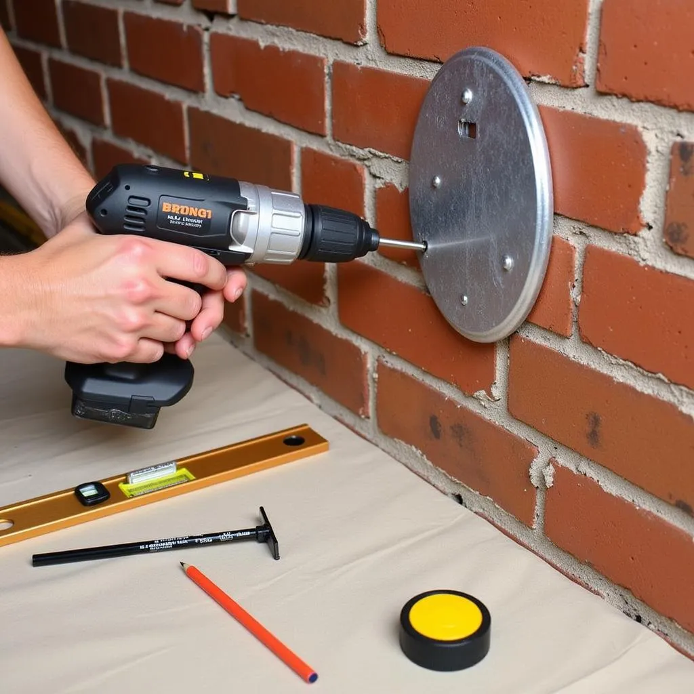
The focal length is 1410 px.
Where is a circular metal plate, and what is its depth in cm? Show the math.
Position in the image: (482, 195)
Edges: (476, 47), (488, 341)
Apparent size = √((488 − 476)² + (341 − 47)²) = 294 px
Actual size ≈ 22.5 cm
Distance = focal length × actual size ÷ apparent size = 1410 × 22.5 ÷ 294 = 107.9 cm
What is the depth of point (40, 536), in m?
1.114
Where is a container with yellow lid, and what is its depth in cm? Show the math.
Position in the image: (444, 630)
Edges: (400, 627), (489, 634)
Apparent size = √((489 − 400)² + (634 − 627)²) = 89 px
Actual size ≈ 6.1 cm
Distance = focal length × actual size ÷ apparent size = 1410 × 6.1 ÷ 89 = 96.6 cm
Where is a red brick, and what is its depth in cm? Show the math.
Position in the image: (458, 440)
Edges: (377, 383), (534, 496)
Apparent size = √((534 − 377)² + (496 − 383)²) = 193 px
Actual size ≈ 16.2 cm
Distance = focal length × actual size ÷ apparent size = 1410 × 16.2 ÷ 193 = 118.4 cm
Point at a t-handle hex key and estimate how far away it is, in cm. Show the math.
Position in the image: (162, 545)
Edges: (31, 560), (272, 533)
Apparent size = √((272 − 31)² + (560 − 533)²) = 243 px
Actual size ≈ 18.7 cm
Distance = focal length × actual size ÷ apparent size = 1410 × 18.7 ÷ 243 = 108.5 cm
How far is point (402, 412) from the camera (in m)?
1.253
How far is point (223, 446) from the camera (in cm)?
123.7
